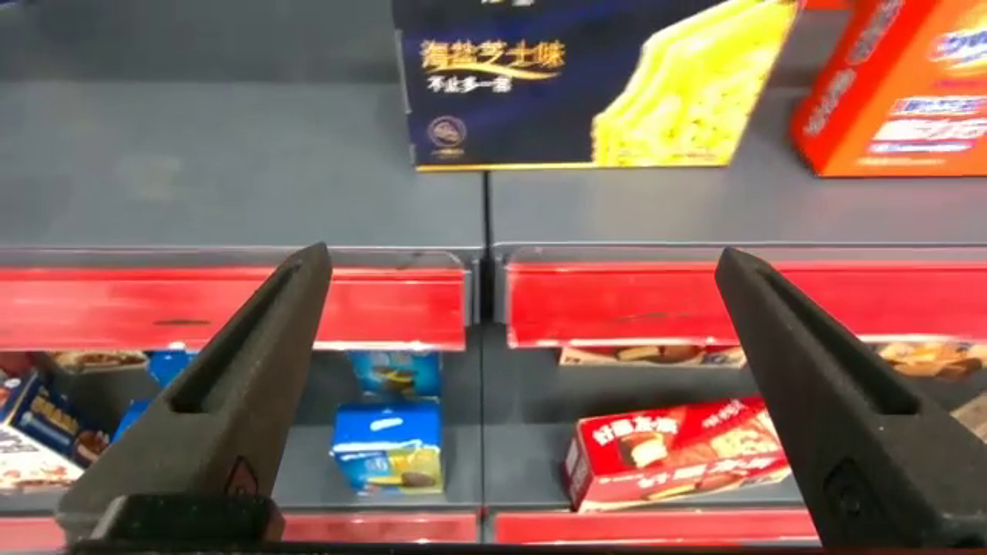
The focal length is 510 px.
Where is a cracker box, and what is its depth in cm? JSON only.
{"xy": [557, 84], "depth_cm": 22.2}
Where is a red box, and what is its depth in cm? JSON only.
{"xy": [889, 121], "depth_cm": 22.9}
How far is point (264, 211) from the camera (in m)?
0.235
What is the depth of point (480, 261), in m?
0.224
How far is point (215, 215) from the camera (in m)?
0.234
